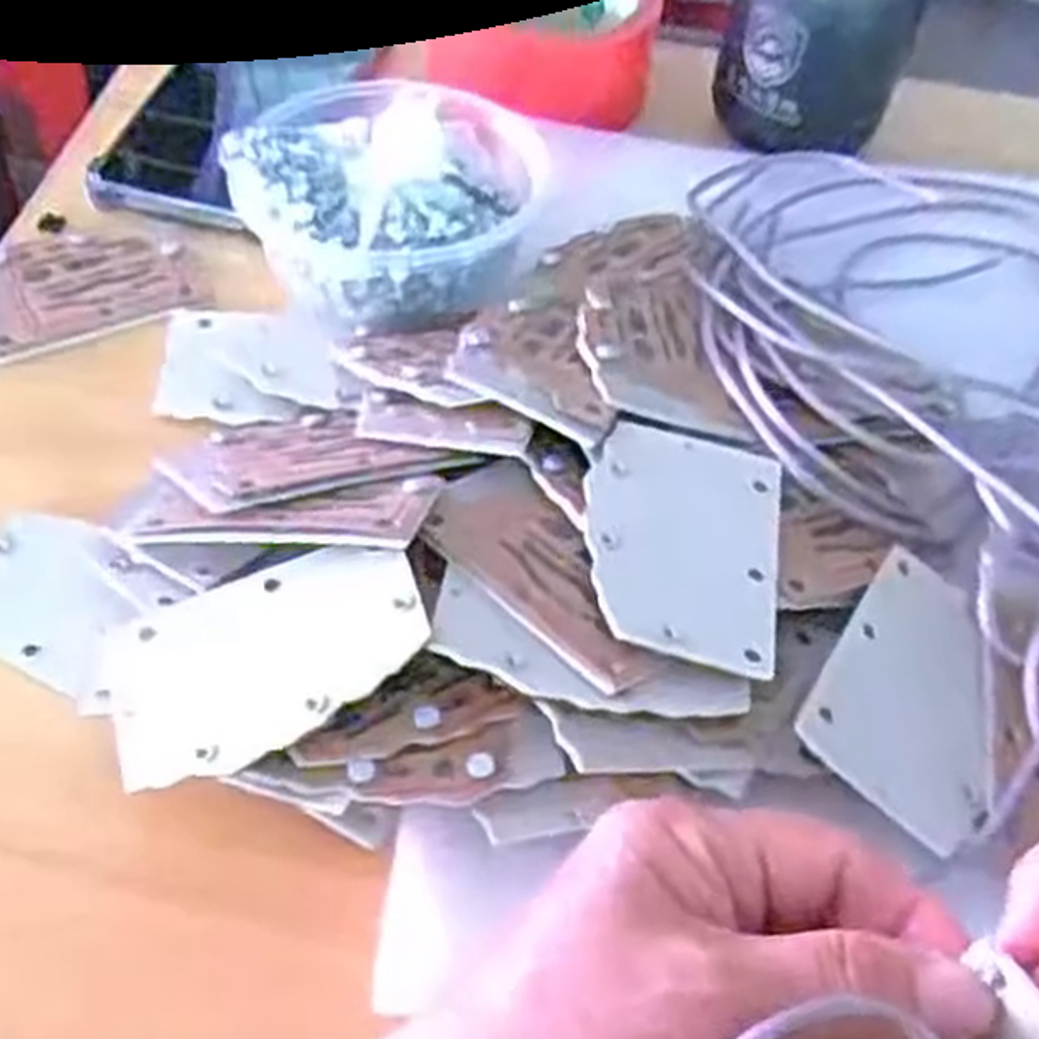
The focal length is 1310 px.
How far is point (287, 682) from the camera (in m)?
0.340
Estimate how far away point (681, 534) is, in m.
0.363
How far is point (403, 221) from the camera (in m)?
0.439
